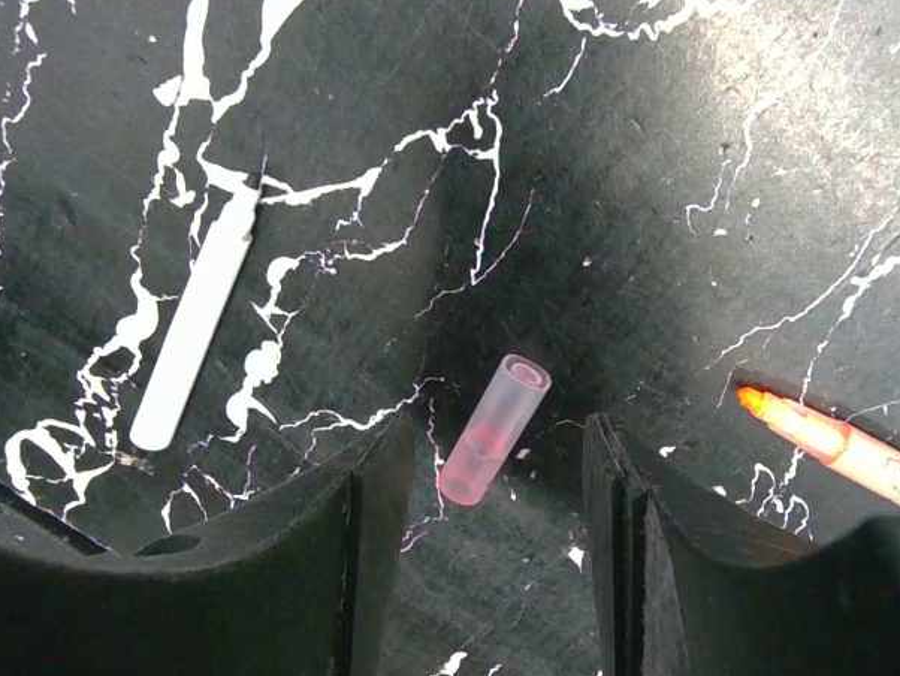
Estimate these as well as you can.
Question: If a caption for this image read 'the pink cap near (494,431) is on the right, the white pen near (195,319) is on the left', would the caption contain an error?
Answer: no

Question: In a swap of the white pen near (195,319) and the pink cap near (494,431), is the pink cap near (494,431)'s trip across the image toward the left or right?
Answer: left

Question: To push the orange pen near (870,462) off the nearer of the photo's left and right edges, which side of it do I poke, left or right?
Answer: left

